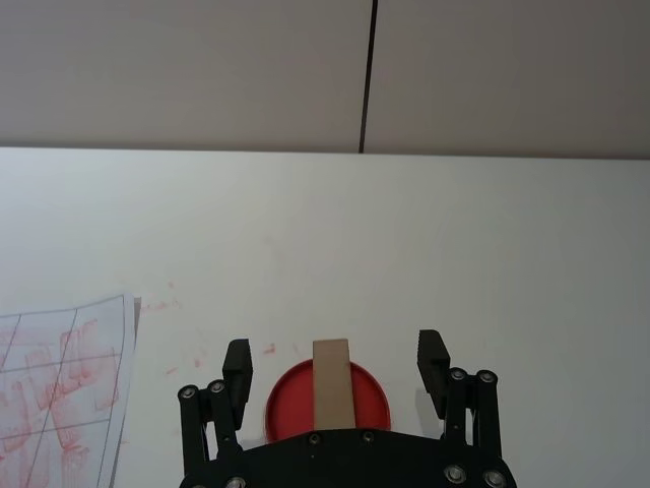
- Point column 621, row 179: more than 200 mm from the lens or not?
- yes
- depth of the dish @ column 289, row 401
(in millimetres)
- 216 mm
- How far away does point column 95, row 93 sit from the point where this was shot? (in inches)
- 15.0 in
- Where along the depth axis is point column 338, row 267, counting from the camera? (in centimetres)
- 30.5 cm
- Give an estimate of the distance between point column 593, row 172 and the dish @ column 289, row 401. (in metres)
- 0.384 m
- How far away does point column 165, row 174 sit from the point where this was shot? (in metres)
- 0.357 m
